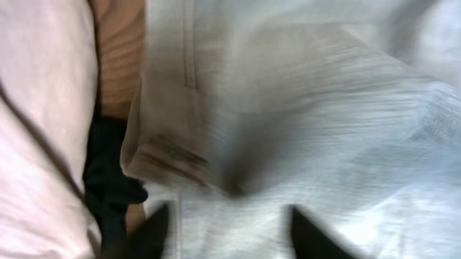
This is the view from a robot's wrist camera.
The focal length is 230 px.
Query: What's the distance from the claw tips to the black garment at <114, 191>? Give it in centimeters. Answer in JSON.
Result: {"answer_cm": 15.6}
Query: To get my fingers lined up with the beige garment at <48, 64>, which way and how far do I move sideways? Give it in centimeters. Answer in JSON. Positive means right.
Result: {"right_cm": -13.1}
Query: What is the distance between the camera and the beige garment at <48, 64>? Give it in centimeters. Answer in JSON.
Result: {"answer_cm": 16.7}
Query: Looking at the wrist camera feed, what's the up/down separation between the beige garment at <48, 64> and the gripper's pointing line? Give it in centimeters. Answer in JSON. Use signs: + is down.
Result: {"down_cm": -4.2}
